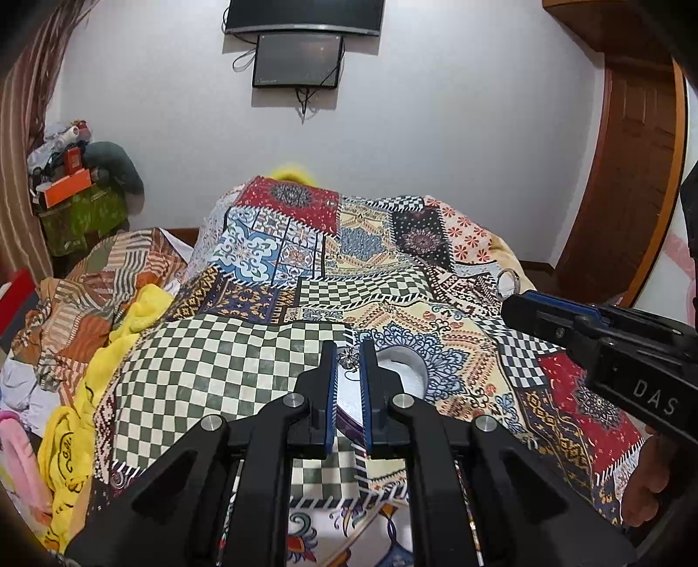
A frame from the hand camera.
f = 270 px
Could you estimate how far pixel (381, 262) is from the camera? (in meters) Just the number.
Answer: 0.537
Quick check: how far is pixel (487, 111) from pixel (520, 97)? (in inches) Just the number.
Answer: 11.7
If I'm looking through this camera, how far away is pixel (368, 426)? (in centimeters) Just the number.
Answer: 7.4
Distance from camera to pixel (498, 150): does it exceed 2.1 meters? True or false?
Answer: False
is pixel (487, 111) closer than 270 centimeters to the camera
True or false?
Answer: True
